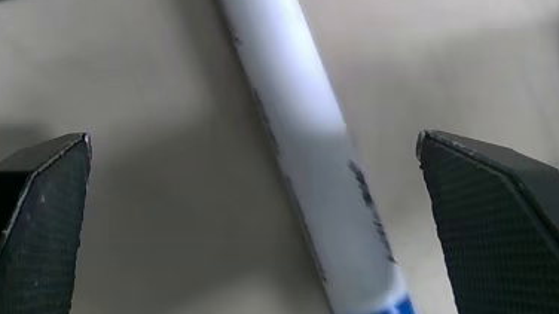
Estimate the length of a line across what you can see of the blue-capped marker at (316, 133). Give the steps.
Actual size ≈ 1.3 cm
Edge pixels: (273, 150), (344, 123)
Apparent size = √((344 − 273)² + (150 − 123)²) = 76 px
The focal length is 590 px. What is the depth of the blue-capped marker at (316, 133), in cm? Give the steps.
Distance from the camera = focal length × actual size ÷ apparent size = 590 × 1.3 ÷ 76 = 10.1 cm
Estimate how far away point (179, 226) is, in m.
0.106
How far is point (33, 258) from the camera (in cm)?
7.4
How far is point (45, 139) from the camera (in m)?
0.106
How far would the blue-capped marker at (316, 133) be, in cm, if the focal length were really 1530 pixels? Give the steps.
Distance from the camera = focal length × actual size ÷ apparent size = 1530 × 1.3 ÷ 76 = 26.2 cm
